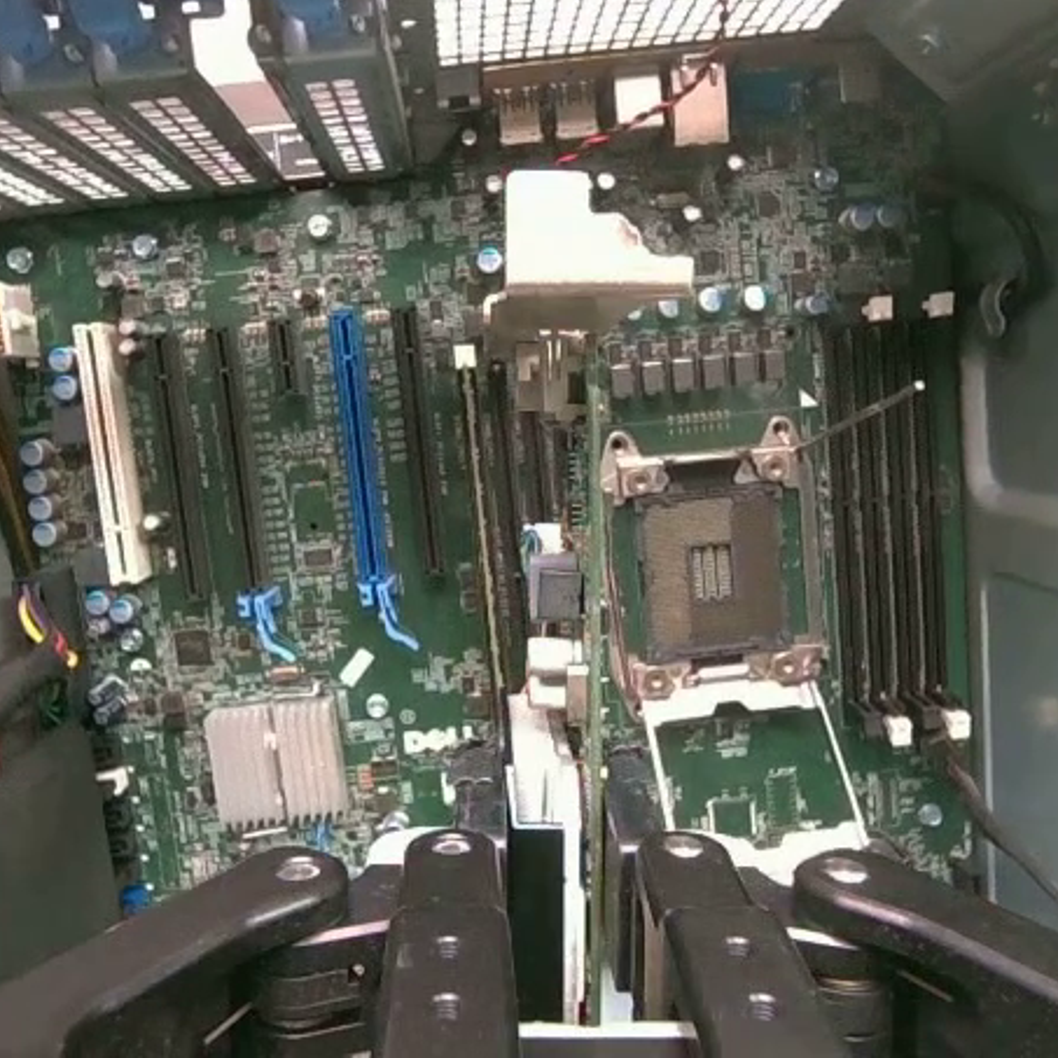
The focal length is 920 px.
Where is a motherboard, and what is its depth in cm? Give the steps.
Position in the image: (353, 526)
Edge pixels: (41, 546), (958, 471)
Size in the image = √((958 − 41)² + (546 − 471)²) = 920 px
Real size ≈ 31.7 cm
Distance = focal length × real size ÷ size in the image = 920 × 31.7 ÷ 920 = 31.7 cm
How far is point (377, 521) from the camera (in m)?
0.310
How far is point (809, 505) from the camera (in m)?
0.319
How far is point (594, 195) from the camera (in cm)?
30.5
